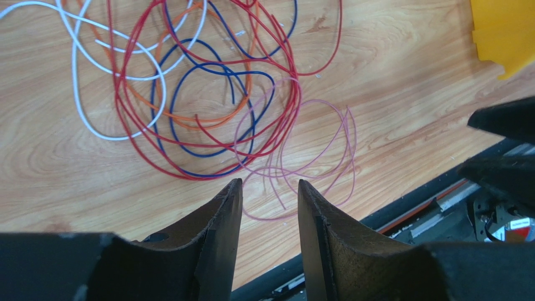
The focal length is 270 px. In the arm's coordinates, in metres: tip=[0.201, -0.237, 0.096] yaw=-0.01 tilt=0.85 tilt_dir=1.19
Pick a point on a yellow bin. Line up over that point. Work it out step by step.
Yellow bin: at (504, 17)
Going straight down, the gripper lands at: (231, 165)
Gap right in the picture ≈ 0.286 m
Gap up in the picture ≈ 0.151 m
Picture right, in the arm's axes = (cos(yaw), sin(yaw)) = (cos(-0.01), sin(-0.01)) = (1.000, -0.010)
Picture up, in the arm's axes = (-sin(yaw), cos(yaw)) = (0.010, 1.000)
Move = gap right × picture right + gap up × picture up = 0.286 × (1.000, -0.010) + 0.151 × (0.010, 1.000) = (0.288, 0.148) m
New position = tip + move = (0.201, -0.237) + (0.288, 0.148) = (0.489, -0.089) m
Length of the move = √(0.288² + 0.148²) = 0.324 m
Lined up to begin with (within 0.02 m)? 0.324 ≥ 0.02, so no
